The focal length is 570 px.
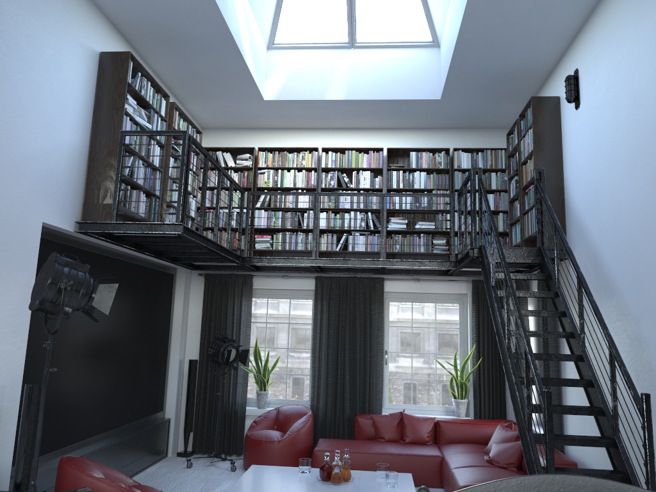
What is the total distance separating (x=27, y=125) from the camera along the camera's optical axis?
4.22m

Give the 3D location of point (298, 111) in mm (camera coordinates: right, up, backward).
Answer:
(-391, 1495, -7615)

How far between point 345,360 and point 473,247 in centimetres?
268

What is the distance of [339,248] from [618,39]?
421 cm

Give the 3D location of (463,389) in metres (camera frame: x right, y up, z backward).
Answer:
(1.75, -2.14, -7.34)

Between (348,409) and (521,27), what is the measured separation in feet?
16.2

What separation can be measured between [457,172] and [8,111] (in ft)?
17.8

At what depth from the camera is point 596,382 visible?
13.5 ft

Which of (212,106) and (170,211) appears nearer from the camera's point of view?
(170,211)

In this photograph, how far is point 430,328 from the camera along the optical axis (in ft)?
25.3

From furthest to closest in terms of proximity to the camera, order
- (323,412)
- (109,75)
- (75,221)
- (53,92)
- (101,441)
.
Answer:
(323,412), (101,441), (109,75), (75,221), (53,92)

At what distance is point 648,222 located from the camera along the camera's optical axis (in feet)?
13.0

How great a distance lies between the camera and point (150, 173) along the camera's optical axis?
19.2 ft

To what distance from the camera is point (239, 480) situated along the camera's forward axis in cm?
536

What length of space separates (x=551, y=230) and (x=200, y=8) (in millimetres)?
3819

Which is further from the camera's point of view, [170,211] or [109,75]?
[170,211]

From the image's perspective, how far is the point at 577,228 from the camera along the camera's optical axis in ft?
17.6

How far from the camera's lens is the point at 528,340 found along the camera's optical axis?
12.7ft

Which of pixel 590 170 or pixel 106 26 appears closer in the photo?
pixel 590 170

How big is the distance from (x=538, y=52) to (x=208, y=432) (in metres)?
6.08

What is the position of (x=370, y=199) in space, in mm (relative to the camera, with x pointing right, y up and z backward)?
(578, 321, -7702)

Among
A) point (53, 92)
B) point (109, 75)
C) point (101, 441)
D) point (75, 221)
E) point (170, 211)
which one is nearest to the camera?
point (53, 92)

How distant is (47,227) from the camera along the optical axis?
4700 millimetres
